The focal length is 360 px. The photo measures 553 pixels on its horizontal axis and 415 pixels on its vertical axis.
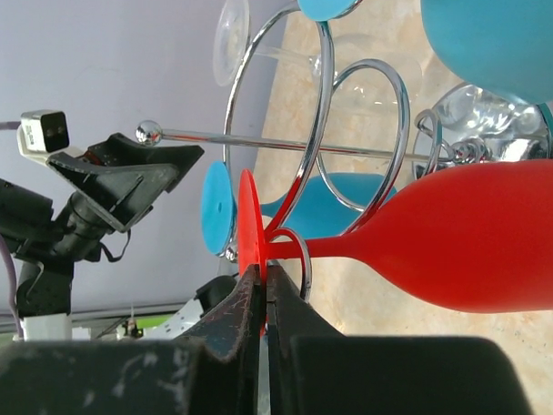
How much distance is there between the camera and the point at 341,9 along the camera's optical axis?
0.15 metres

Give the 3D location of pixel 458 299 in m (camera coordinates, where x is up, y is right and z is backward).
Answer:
(-0.042, 0.083, -0.159)

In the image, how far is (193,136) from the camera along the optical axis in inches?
8.56

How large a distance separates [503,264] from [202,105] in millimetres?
701

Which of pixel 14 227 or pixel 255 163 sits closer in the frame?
pixel 14 227

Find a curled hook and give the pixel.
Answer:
[306, 268]

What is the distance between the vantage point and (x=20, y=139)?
0.38 metres

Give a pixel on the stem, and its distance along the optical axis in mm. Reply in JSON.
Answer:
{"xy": [336, 249], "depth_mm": 165}

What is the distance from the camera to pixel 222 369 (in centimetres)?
3.8

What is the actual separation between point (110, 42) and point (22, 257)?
16.48 inches

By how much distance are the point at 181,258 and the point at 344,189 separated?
679 millimetres

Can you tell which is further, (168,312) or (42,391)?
(168,312)

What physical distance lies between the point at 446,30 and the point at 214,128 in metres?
0.63

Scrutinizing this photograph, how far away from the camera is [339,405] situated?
3.0 centimetres

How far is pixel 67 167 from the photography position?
35.3 cm

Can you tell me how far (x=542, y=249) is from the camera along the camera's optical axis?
150mm

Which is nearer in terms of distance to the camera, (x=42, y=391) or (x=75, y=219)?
(x=42, y=391)

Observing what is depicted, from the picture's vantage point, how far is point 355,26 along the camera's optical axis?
0.50 m

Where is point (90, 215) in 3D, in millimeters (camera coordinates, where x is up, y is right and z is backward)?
(-9, -216, -412)
